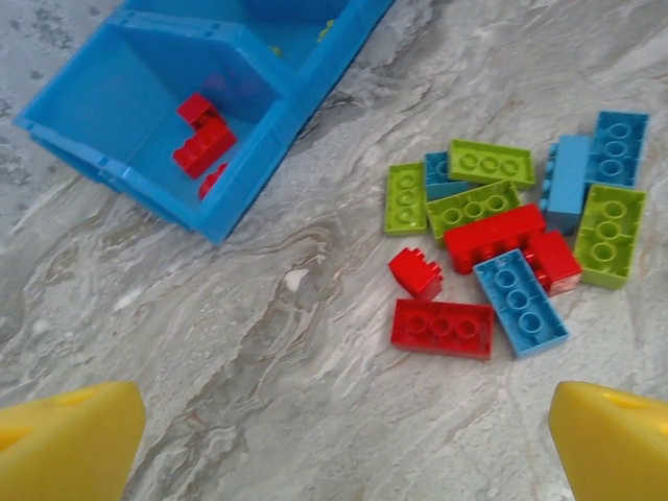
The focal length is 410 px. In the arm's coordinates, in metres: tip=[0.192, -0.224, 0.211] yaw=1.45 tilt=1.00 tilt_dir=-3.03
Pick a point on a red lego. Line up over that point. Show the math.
Red lego: pixel (453, 329)
Spot straight below the gripper: (450, 452)
Error right in the picture ≈ 0.013 m
Error up in the picture ≈ 0.072 m
Picture right, in the arm's axes = (cos(yaw), sin(yaw)) = (cos(1.45), sin(1.45)) = (0.121, 0.993)
Picture up, in the arm's axes = (-sin(yaw), cos(yaw)) = (-0.993, 0.121)
Move = error right × picture right + error up × picture up = 0.013 × (0.121, 0.993) + 0.072 × (-0.993, 0.121) = (-0.070, 0.022) m
Target = tip + move = (0.192, -0.224) + (-0.070, 0.022) = (0.122, -0.202) m
Distance to move = √((-0.070)² + 0.022²) = 0.073 m
Lined up already (within 0.02 m)? 0.073 ≥ 0.02, so no
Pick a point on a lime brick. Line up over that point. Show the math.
Lime brick: pixel (476, 162)
Spot straight below the gripper: (450, 452)
Error right in the picture ≈ 0.048 m
Error up in the picture ≈ 0.195 m
Picture right, in the arm's axes = (cos(yaw), sin(yaw)) = (cos(1.45), sin(1.45)) = (0.121, 0.993)
Picture up, in the arm's axes = (-sin(yaw), cos(yaw)) = (-0.993, 0.121)
Move = error right × picture right + error up × picture up = 0.048 × (0.121, 0.993) + 0.195 × (-0.993, 0.121) = (-0.188, 0.071) m
Target = tip + move = (0.192, -0.224) + (-0.188, 0.071) = (0.004, -0.153) m
Distance to move = √((-0.188)² + 0.071²) = 0.201 m
Lined up already (within 0.02 m)? 0.201 ≥ 0.02, so no
